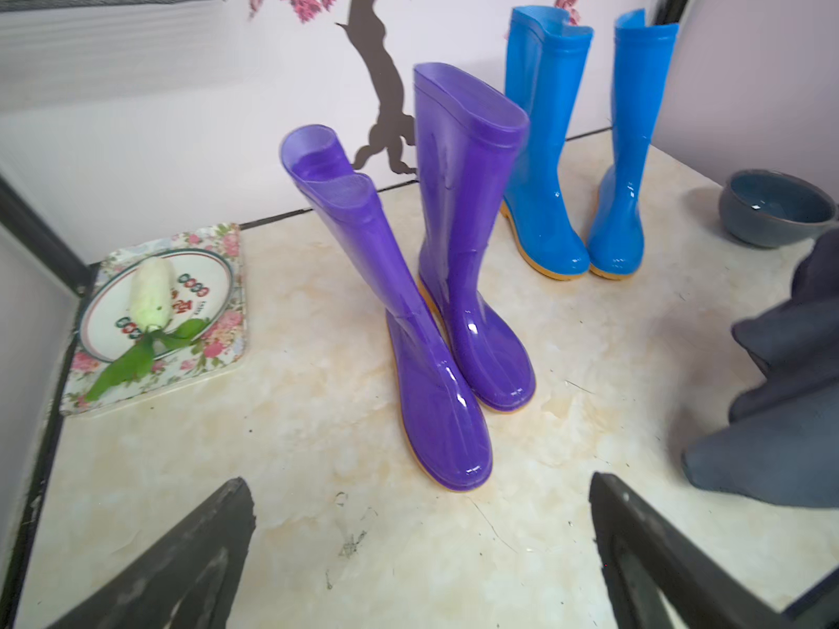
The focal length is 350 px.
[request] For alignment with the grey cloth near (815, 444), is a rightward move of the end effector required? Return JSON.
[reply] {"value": true}
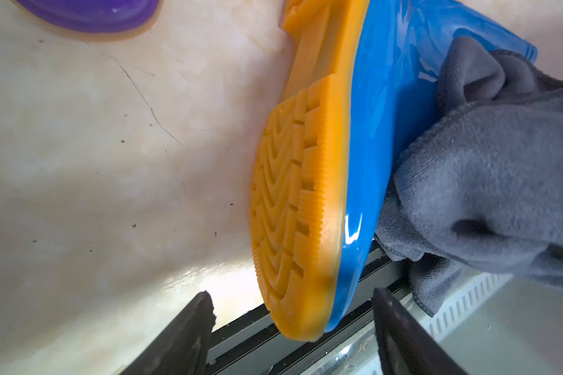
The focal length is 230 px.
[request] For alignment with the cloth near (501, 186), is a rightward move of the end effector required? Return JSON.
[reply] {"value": true}
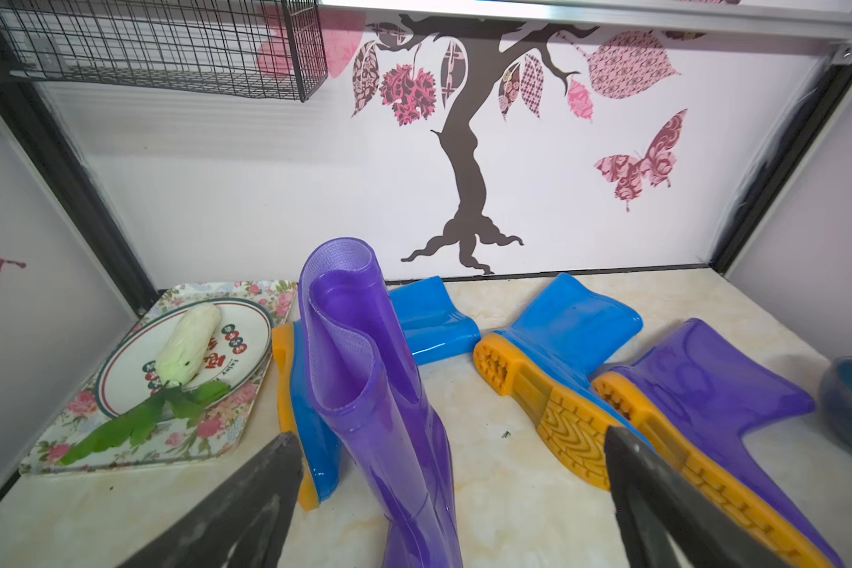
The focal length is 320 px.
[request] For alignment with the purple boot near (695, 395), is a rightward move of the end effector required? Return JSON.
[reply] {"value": true}
